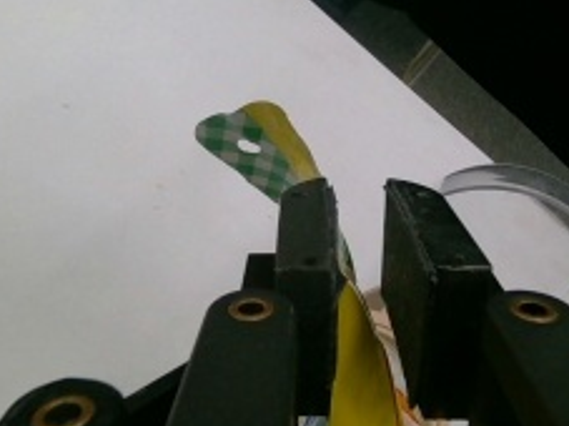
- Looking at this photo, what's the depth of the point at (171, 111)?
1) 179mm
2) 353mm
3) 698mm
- 2)
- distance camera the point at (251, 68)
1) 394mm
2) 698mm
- 1)
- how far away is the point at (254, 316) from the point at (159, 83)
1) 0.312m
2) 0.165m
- 1)
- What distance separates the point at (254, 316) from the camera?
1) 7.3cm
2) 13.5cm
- 1)
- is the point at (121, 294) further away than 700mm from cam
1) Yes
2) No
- 2)
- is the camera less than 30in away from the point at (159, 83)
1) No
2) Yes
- 2)
